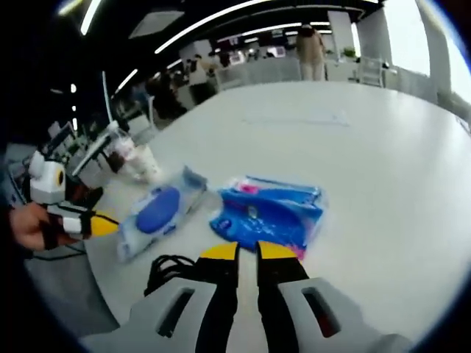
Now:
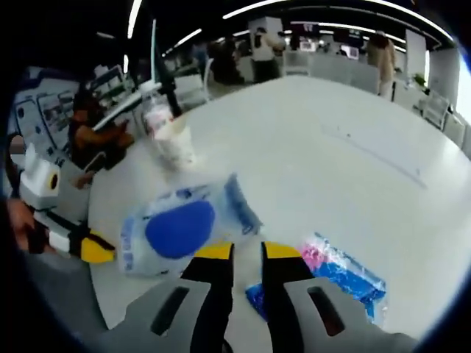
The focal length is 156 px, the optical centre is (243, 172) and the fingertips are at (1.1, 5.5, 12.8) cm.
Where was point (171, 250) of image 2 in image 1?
[155, 225]
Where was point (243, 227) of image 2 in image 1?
[199, 191]
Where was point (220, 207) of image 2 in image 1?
[182, 187]
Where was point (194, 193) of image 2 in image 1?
[162, 187]
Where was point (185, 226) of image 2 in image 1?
[161, 207]
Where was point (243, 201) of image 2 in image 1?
[195, 177]
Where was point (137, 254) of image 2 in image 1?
[132, 242]
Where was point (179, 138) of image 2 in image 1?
[144, 154]
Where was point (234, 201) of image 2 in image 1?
[190, 179]
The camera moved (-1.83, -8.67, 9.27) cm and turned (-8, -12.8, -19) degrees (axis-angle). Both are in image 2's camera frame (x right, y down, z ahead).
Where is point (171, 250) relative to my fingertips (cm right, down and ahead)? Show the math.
Same point in image 1: (155, 225)
Lens distortion: too large to triangulate
Depth by eye ~ 16.4 cm
Right of the camera ~ -9.1 cm
Down from the camera ~ 9.9 cm
From the fingertips = (right, down, depth) - fingertips = (-9.1, 9.9, 16.4) - (1.1, 5.5, 12.8) = (-10.2, 4.4, 3.6) cm
Would closing now pinch that exact spot? no
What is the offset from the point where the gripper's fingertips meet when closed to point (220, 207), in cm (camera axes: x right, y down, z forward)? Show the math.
Same point in image 1: (182, 187)
Lens distortion: small
Without the rotation = (182, 187) rotated by (8, 12.8, 19) degrees = (221, 151)
Disparity in y = 151 - 207 = -56 px
Pixels from centre = 151 - 172 = -21 px
Depth = (focal length * move down - pixels from centre * move ahead) / disparity = (156 * (-8.67) - (-21) * 9.27) / (-56) = (-1352.52 - (-194.67)) / (-56) = -1157.85 / (-56) = 20.7 cm
Right of the camera = (x - centre x) * depth / focal length = (220 - 243) * 20.7 / 156 = -3.1 cm
Down from the camera = (y - centre y) * depth / focal length = (207 - 172) * 20.7 / 156 = 4.6 cm
From the fingertips = (right, down, depth) - fingertips = (-3.1, 4.6, 20.7) - (1.1, 5.5, 12.8) = (-4.2, -0.9, 7.9) cm
Would closing now pinch that exact spot? no
